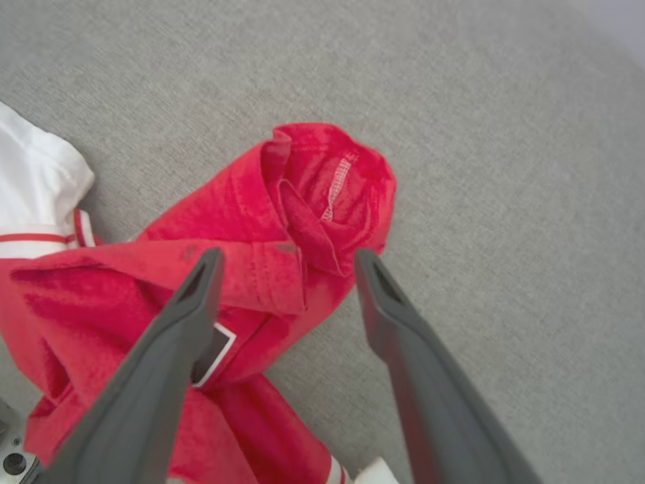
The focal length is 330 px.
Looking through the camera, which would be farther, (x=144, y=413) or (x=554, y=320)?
(x=554, y=320)

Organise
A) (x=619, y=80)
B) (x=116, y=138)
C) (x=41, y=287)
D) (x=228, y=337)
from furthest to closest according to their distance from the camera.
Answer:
(x=619, y=80) > (x=116, y=138) > (x=228, y=337) > (x=41, y=287)

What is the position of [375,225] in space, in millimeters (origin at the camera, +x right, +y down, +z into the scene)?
(29, -9, 188)

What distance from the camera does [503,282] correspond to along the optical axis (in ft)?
0.76

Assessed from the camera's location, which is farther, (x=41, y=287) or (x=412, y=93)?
(x=412, y=93)

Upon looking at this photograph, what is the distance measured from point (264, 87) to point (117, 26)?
4.08 inches

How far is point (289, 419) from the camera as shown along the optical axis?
0.598 feet

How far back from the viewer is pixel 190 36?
201mm

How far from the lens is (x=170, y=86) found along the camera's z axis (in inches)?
7.72

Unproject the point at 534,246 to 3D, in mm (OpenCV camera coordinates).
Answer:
(144, 3, 238)

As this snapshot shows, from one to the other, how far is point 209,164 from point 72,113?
0.304ft

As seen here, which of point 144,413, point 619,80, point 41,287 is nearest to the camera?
point 144,413

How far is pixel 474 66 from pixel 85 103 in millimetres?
265

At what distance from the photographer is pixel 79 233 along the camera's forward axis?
16.7 centimetres

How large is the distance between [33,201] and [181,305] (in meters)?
0.14

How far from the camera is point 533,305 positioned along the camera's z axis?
234mm

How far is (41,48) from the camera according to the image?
18.4 centimetres

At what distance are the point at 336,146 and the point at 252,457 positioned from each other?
17.9 centimetres

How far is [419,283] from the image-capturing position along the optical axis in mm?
218

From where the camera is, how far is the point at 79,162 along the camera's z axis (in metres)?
0.17

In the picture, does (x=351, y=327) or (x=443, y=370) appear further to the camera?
(x=351, y=327)

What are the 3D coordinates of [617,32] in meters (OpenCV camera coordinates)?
(0.252, -0.179, 0.289)

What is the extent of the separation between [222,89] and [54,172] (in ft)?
0.36
